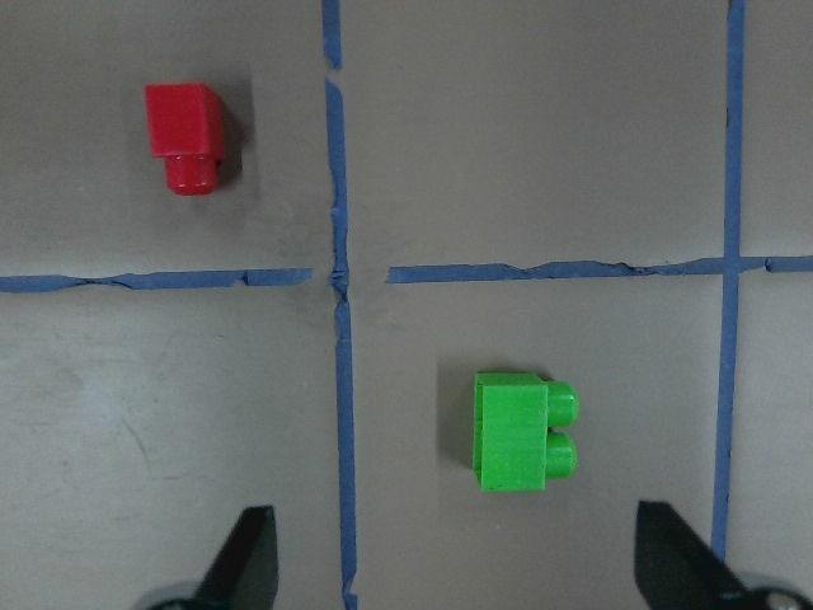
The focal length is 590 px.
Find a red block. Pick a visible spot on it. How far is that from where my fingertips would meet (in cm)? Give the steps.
Where the fingertips would meet: at (452, 517), depth ≈ 16.0 cm
Red block: at (184, 117), depth ≈ 31.1 cm
Forward = object depth - fingertip depth = 31.1 - 16.0 = 15.1 cm
Right of the fingertips ≈ -13.0 cm
Down from the fingertips ≈ -15.6 cm
Total distance = sqrt(forward^2 + right^2 + down^2) = sqrt(15.1^2 + (-13.0)^2 + (-15.6)^2) = 25.3 cm
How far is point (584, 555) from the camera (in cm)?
38.1
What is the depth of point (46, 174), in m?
0.343
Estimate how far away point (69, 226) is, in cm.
34.7
